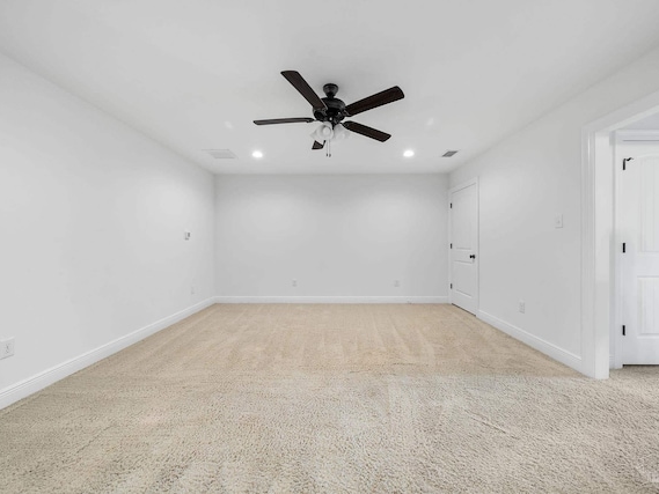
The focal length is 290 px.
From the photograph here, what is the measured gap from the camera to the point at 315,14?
160 cm

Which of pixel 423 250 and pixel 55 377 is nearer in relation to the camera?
pixel 55 377

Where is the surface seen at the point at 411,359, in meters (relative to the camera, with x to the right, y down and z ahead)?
(0.79, 1.08, 2.72)

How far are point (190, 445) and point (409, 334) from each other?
2.58 m

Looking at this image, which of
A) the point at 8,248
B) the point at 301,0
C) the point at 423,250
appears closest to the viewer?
the point at 301,0

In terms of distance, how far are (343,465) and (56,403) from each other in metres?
2.05

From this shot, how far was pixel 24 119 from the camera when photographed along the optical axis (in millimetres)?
2096

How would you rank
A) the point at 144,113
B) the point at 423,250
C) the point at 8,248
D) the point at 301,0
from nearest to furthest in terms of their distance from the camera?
the point at 301,0 → the point at 8,248 → the point at 144,113 → the point at 423,250

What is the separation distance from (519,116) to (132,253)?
14.3ft

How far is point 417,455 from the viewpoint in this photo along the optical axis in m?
1.47

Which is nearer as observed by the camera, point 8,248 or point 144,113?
point 8,248

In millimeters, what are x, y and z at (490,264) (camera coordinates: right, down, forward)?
(2217, 242, 3907)

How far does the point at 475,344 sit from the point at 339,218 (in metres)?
3.07

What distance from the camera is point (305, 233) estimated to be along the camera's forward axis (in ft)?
17.5

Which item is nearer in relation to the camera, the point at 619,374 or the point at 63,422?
the point at 63,422

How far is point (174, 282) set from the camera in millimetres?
4034

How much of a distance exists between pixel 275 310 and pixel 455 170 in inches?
155

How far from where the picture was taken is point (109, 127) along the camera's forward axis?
2860 mm

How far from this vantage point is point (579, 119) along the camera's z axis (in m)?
2.44

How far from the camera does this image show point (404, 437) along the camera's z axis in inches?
62.9

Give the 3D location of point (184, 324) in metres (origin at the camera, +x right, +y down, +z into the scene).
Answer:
(-1.99, 1.07, 3.93)

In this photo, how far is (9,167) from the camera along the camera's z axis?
200 centimetres

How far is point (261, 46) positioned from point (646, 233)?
3.51 m
